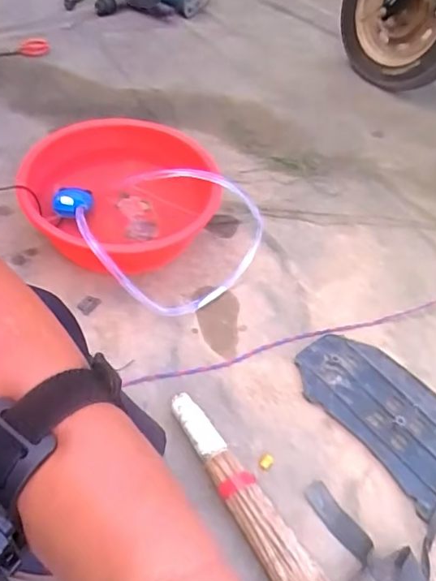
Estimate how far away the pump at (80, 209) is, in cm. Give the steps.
Opposite edges: (54, 213), (261, 214)
Physical size ≈ 41.6 cm
Size in the image = √((261 − 54)² + (214 − 213)²) = 207 px
Focal length ≈ 520 px
Depth = focal length × physical size / size in the image = 520 × 41.6 / 207 = 104.5 cm
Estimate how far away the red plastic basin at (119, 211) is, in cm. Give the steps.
Opposite edges: (15, 195), (221, 195)
Physical size ≈ 41.9 cm
Size in the image = 221 − 15 = 206 px
Depth = focal length × physical size / size in the image = 520 × 41.9 / 206 = 105.8 cm
